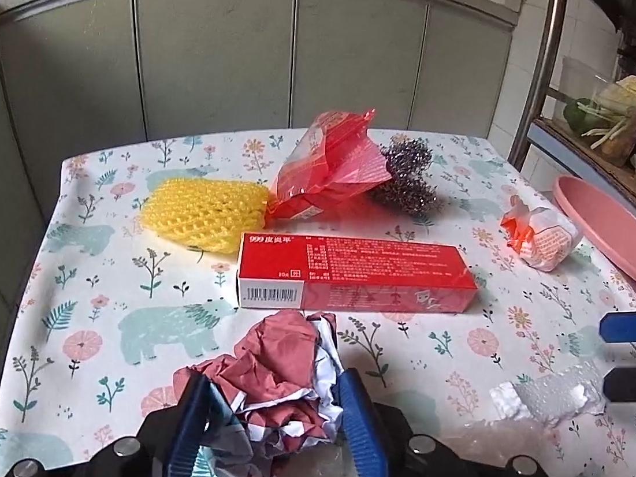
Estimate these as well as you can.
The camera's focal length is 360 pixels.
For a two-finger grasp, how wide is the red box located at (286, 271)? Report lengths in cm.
Roughly 4.3 cm.
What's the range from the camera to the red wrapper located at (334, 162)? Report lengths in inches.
Around 10.7 in.
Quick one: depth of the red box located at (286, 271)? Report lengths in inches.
The red box located at (286, 271) sits about 7.3 in away.
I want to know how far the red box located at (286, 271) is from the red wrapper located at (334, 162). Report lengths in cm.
13.4 cm
